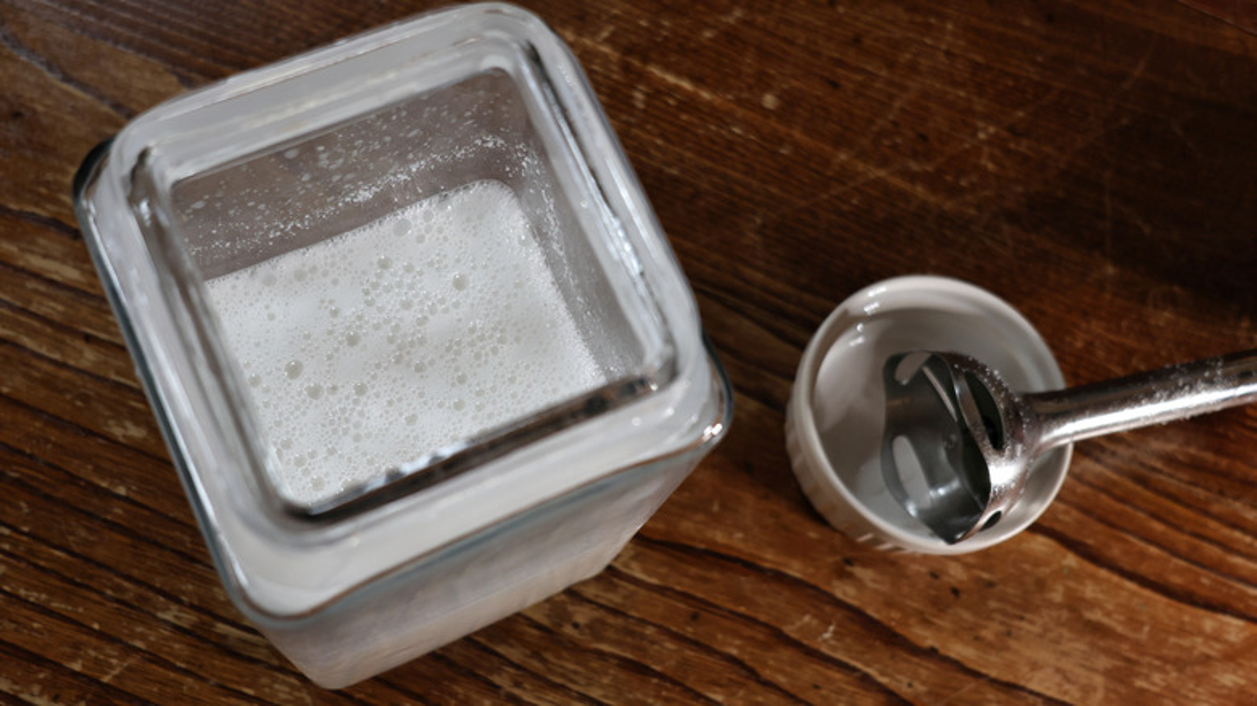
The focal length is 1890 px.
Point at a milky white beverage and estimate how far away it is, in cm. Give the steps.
Location: (402, 337)
Edges: (250, 389), (553, 286)
Size in pixels = √((553 − 250)² + (389 − 286)²) = 320 px
Actual size ≈ 9.0 cm
Depth = focal length × actual size ÷ size in pixels = 1890 × 9.0 ÷ 320 = 53.2 cm
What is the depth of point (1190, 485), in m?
0.652
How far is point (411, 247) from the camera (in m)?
0.543
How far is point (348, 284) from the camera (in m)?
0.539
